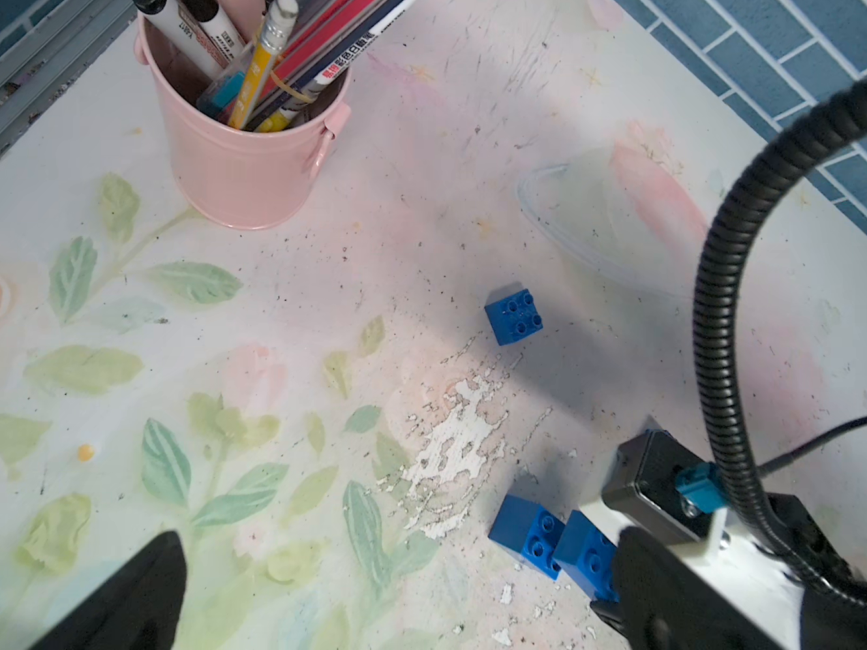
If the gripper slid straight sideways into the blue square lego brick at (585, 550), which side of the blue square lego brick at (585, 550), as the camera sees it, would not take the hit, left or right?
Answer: right
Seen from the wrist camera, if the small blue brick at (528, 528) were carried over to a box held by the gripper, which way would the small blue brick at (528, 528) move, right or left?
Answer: left
